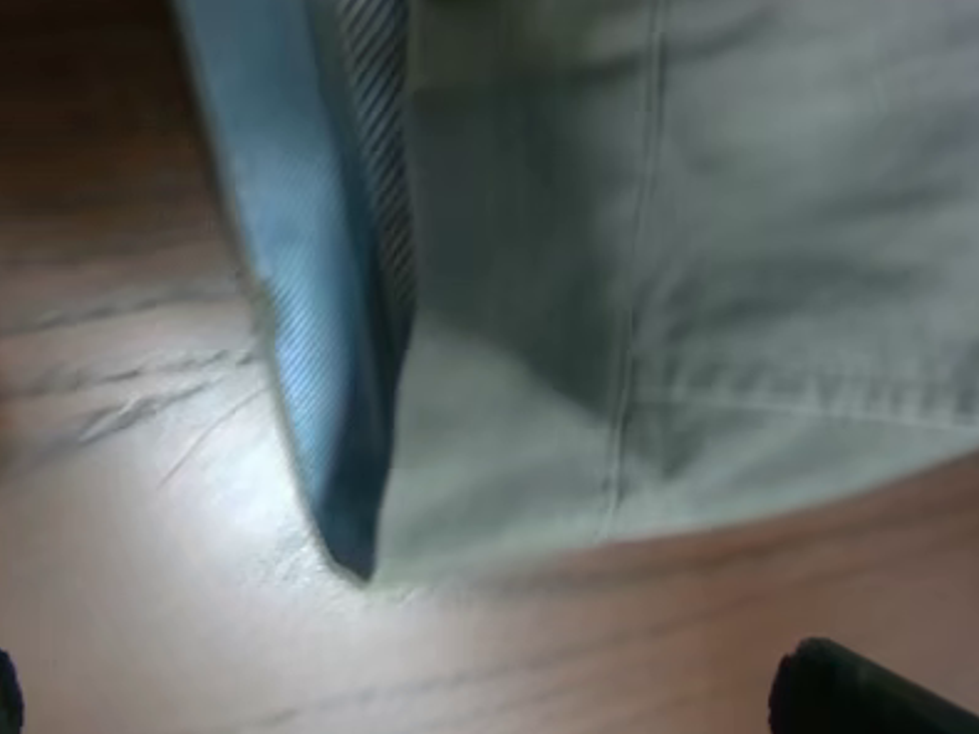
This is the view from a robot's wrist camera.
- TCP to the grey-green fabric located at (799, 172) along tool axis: 73 mm
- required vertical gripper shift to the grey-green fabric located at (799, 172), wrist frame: up by 46 mm
